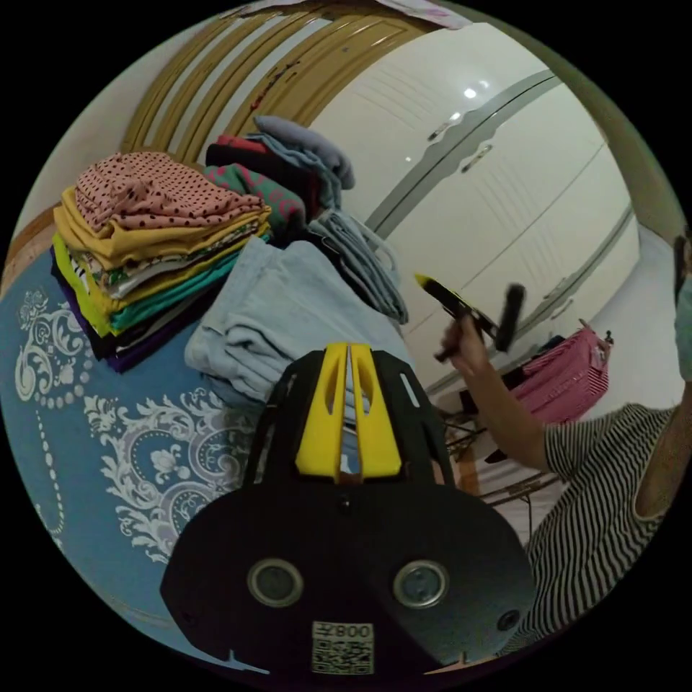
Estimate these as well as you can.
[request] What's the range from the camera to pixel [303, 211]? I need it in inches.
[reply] 23.5
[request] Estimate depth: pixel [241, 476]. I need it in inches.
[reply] 10.9
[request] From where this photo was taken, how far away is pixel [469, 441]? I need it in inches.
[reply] 67.1
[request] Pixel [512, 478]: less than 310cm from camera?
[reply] Yes.
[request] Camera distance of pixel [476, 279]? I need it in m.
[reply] 1.088
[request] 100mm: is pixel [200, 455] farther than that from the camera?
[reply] Yes.
